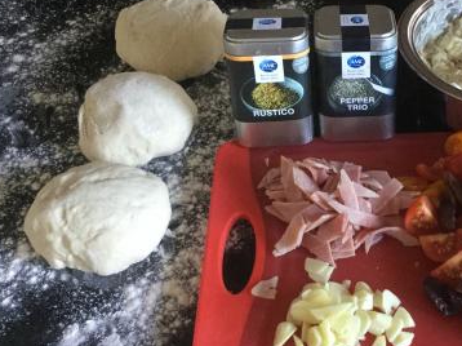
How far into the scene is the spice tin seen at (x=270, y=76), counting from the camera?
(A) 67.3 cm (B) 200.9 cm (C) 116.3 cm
(A) 67.3 cm
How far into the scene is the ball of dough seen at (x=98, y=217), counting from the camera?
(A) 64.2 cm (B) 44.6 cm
(A) 64.2 cm
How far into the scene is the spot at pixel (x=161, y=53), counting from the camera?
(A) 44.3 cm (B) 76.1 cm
(B) 76.1 cm
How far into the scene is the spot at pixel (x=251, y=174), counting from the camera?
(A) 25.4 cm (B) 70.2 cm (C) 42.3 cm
(B) 70.2 cm
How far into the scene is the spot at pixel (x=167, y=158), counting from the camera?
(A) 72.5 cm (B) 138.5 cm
(A) 72.5 cm
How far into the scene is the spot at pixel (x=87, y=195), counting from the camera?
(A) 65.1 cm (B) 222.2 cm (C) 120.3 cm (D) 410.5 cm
(A) 65.1 cm
